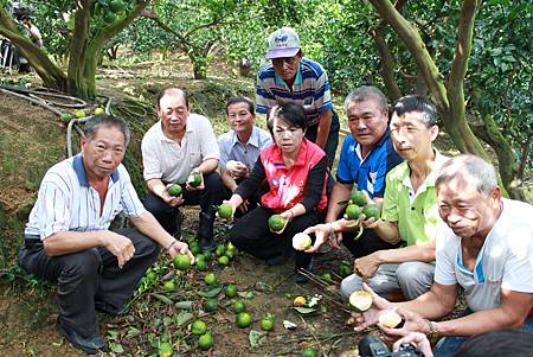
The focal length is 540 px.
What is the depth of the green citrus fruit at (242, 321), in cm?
361.9
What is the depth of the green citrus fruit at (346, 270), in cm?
421.1
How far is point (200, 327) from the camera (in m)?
3.500
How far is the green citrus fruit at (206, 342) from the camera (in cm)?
339.8
